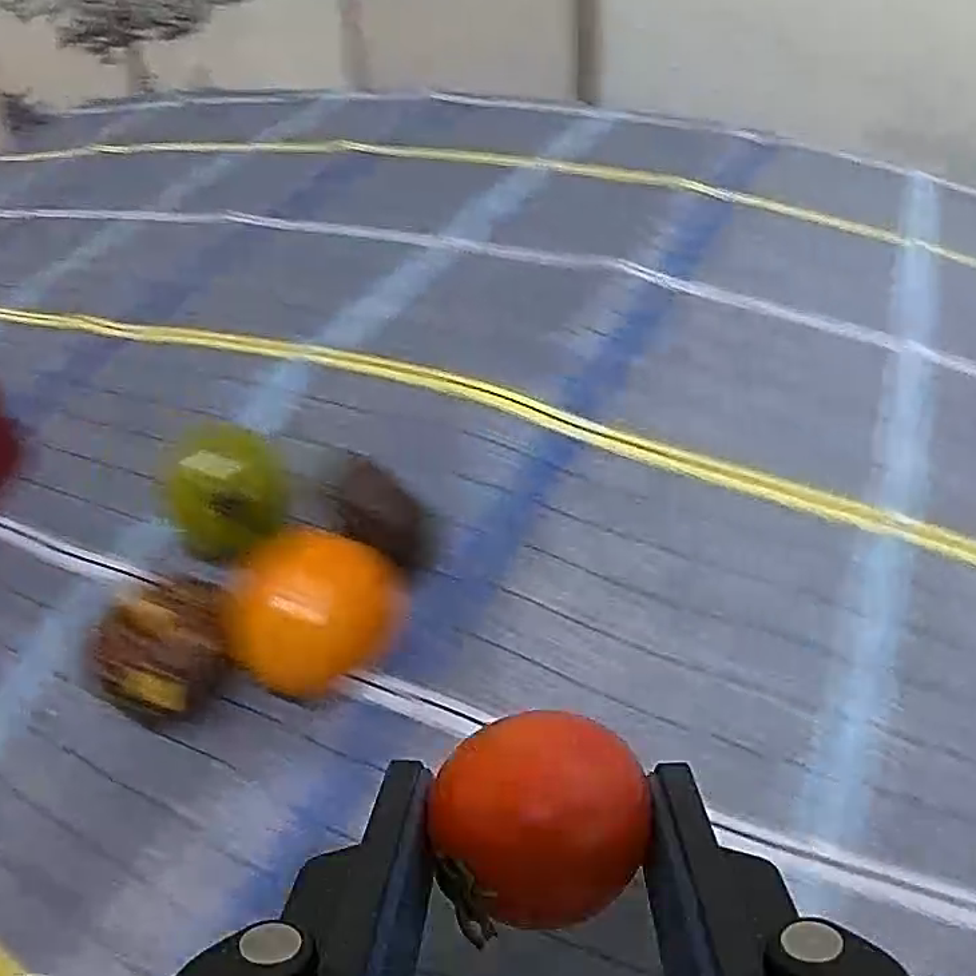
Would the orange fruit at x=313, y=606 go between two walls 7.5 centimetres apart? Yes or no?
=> yes
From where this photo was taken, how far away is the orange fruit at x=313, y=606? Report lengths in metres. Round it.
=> 0.18 metres
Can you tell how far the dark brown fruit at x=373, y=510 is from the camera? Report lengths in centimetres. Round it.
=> 20 centimetres
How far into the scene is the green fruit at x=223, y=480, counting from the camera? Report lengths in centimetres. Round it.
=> 21 centimetres
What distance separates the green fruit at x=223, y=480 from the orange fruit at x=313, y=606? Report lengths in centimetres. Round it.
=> 5 centimetres
